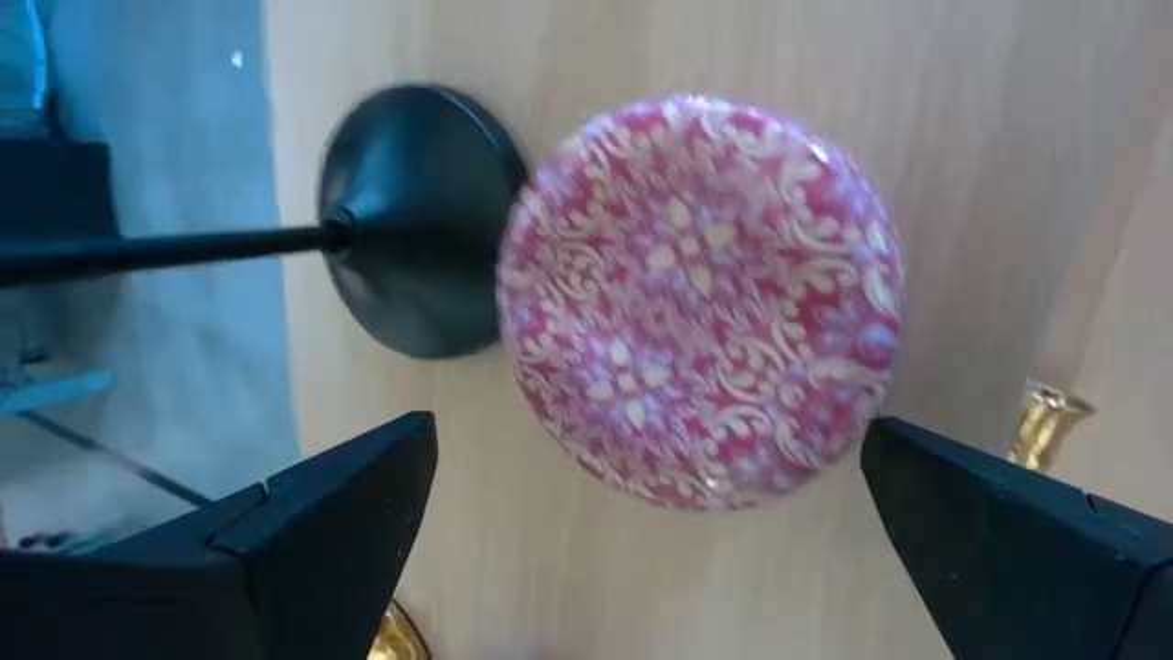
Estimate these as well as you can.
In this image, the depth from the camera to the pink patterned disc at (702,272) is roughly 0.082 meters.
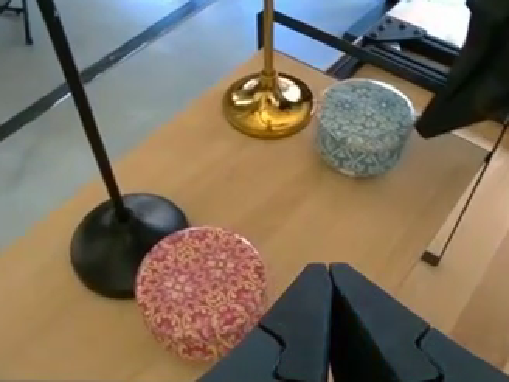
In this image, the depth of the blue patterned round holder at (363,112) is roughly 0.311 meters.
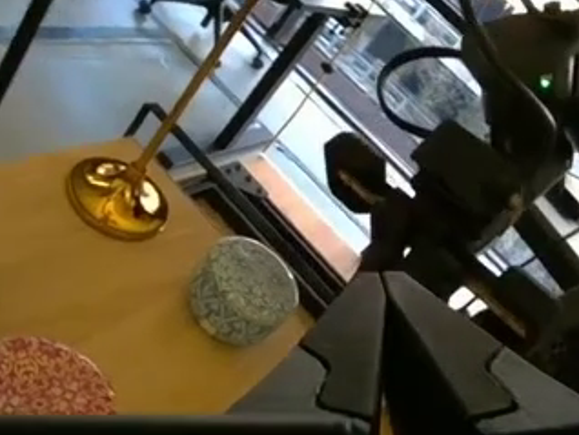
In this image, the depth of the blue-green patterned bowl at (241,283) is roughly 0.339 meters.
